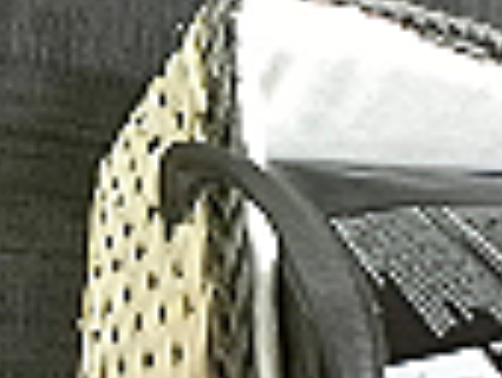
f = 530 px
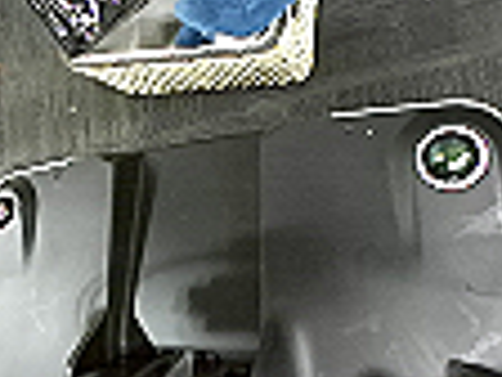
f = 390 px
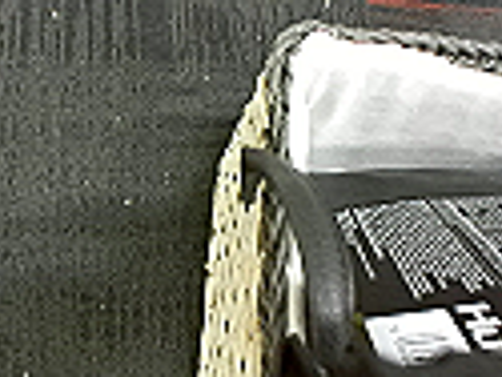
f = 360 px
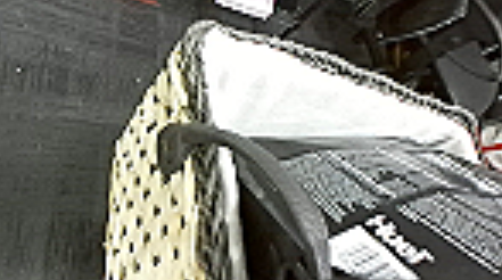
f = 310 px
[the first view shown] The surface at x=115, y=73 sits 606 mm from the camera.
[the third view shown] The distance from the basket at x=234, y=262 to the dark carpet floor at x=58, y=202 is 178 mm.
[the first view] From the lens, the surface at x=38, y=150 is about 550 mm away.
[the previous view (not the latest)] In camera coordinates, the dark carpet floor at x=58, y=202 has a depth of 297 mm.
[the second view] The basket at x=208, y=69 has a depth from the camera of 610 mm.
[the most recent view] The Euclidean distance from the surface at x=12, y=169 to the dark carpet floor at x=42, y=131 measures 112 mm.
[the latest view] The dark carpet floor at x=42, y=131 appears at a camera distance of 763 mm.
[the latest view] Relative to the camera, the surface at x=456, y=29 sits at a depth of 949 mm.
